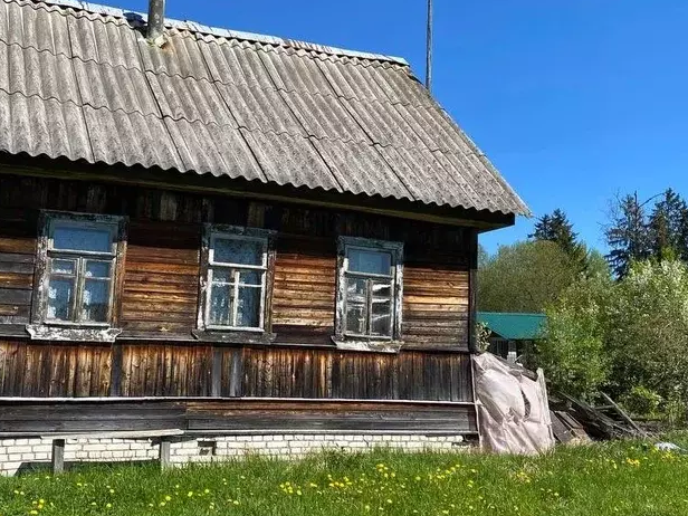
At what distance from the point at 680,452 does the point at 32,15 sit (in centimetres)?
1178

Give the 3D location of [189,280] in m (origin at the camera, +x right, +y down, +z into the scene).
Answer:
(-1.98, 0.29, 9.54)

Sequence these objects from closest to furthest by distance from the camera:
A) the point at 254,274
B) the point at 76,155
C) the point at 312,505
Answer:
the point at 312,505 → the point at 76,155 → the point at 254,274

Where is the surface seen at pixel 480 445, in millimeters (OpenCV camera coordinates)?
(2018, 2773, 11430)

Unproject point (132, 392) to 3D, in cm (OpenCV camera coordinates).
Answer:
(-260, 165, 915)

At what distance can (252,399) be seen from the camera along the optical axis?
9.81 meters

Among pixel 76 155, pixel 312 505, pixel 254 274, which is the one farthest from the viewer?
pixel 254 274

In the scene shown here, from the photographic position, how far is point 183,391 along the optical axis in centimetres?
944

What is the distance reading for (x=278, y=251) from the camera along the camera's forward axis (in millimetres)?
10106

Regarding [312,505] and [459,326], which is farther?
[459,326]

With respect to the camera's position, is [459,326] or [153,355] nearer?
[153,355]

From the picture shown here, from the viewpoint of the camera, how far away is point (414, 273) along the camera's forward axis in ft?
36.0

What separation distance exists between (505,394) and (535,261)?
35.4 meters

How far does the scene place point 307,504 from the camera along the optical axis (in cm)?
702

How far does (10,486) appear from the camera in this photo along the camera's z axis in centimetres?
713

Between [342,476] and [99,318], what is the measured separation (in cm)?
345

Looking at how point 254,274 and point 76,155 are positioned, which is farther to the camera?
point 254,274

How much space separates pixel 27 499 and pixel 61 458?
1843 millimetres

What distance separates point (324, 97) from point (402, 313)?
4.01m

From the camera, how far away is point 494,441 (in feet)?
38.0

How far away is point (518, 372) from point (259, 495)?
6.49 m

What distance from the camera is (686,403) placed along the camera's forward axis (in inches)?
647

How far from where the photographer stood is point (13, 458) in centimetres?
850
